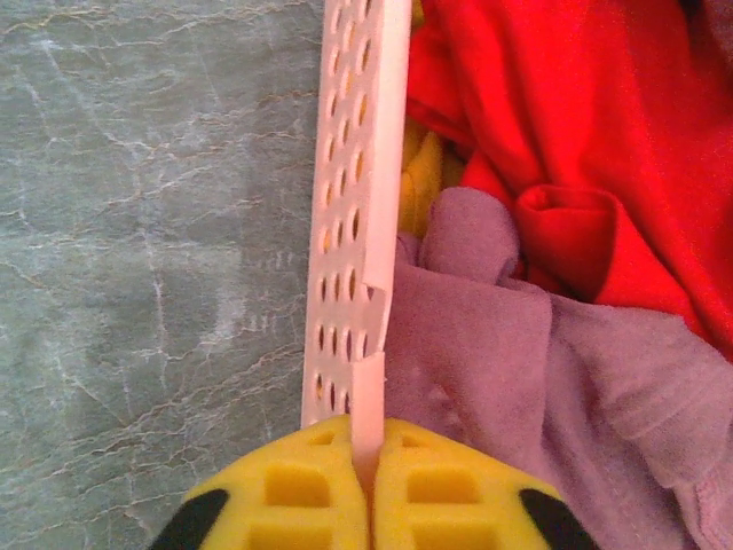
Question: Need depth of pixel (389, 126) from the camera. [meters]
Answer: Around 0.081 m.

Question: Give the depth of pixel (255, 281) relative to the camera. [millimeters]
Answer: Somewhere near 152 mm.

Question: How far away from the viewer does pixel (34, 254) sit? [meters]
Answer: It's roughly 0.127 m from the lens.

